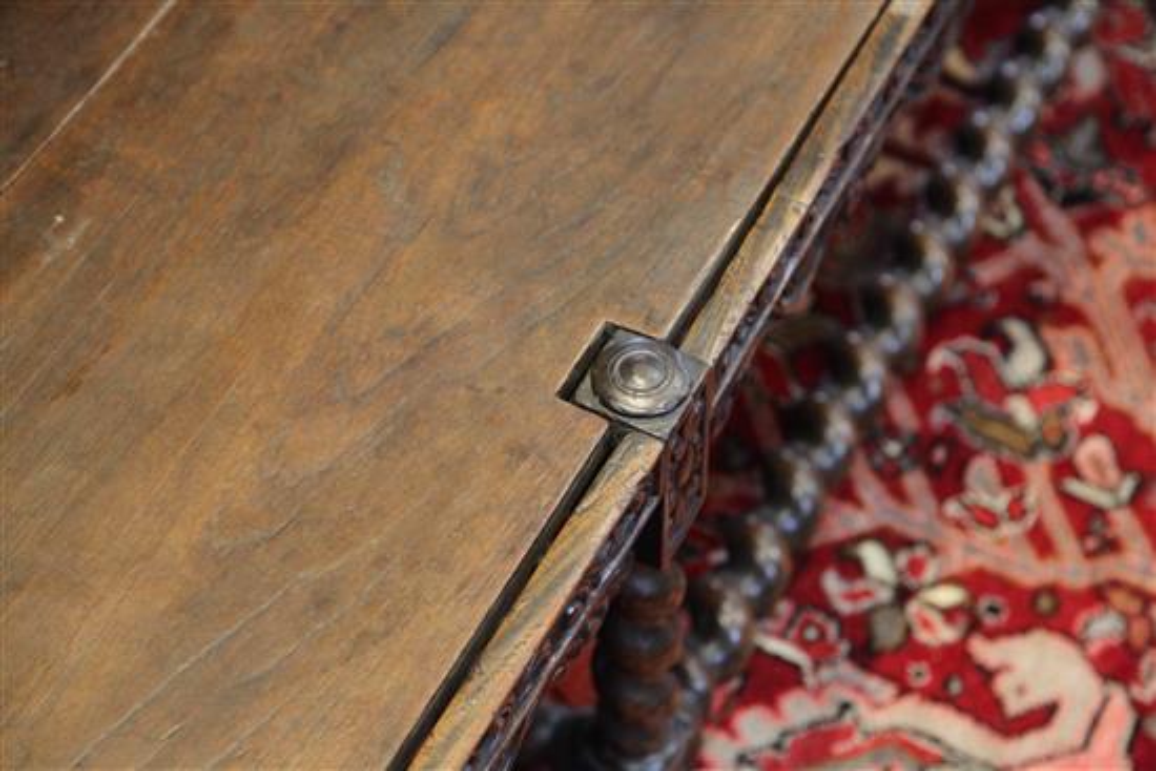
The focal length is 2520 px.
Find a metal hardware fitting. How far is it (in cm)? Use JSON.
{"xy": [640, 383], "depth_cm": 104.4}
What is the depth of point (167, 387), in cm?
104.1
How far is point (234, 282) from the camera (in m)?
1.076
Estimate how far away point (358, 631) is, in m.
0.977
